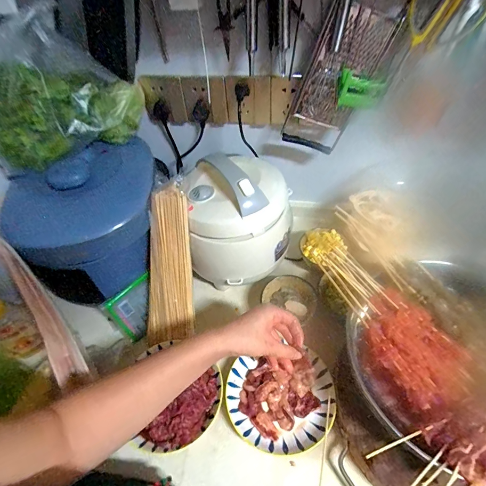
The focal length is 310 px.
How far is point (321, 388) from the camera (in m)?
0.497
